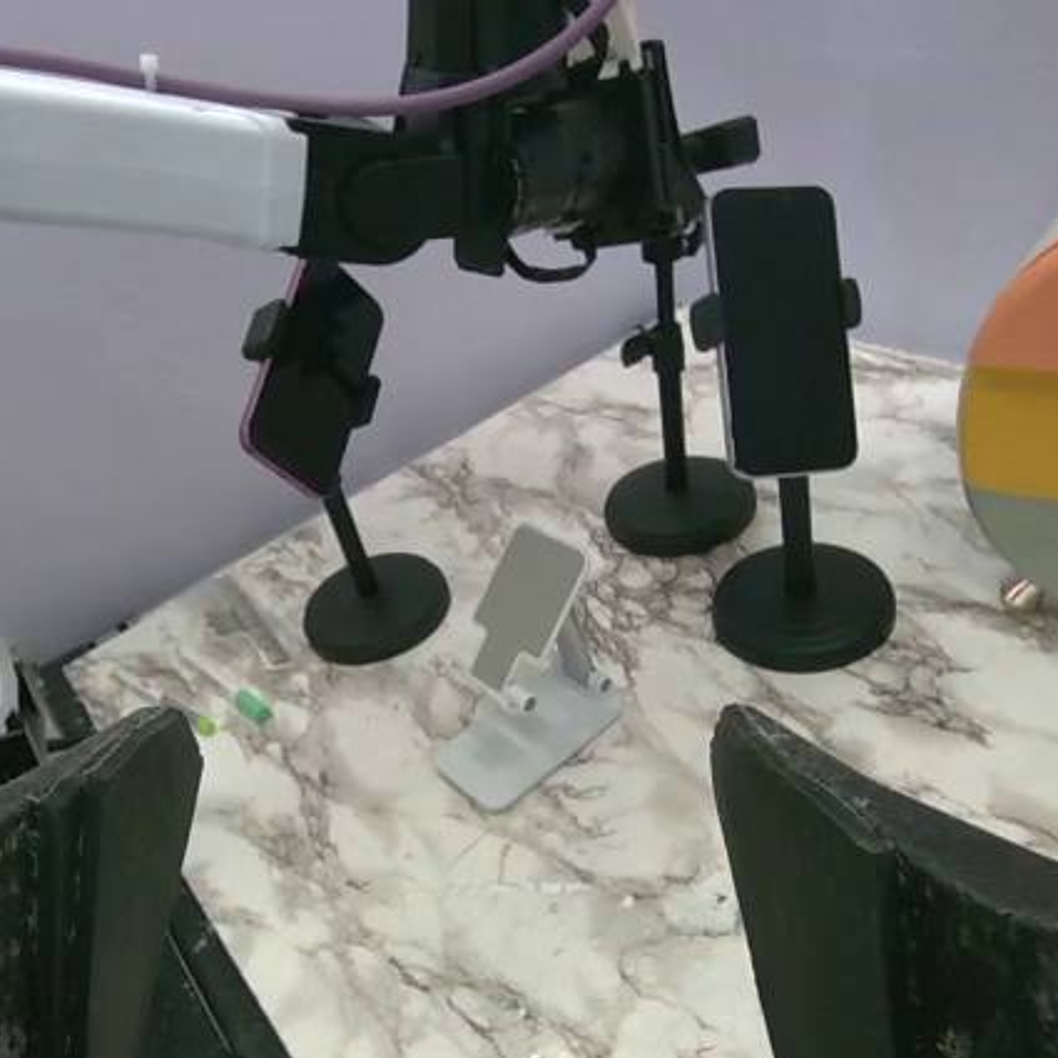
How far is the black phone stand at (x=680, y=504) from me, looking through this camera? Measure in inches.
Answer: The black phone stand at (x=680, y=504) has a depth from the camera of 28.4 in.
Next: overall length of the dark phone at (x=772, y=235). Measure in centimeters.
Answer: The physical length of the dark phone at (x=772, y=235) comes to roughly 14.3 cm.
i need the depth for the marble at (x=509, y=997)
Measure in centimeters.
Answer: The distance from the camera to the marble at (x=509, y=997) is 47.3 cm.
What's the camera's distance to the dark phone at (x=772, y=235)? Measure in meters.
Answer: Relative to the camera, the dark phone at (x=772, y=235) sits at a depth of 0.487 m.
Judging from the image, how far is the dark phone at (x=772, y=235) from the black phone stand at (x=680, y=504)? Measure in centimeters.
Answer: Between the dark phone at (x=772, y=235) and the black phone stand at (x=680, y=504), the distance is 25.9 cm.
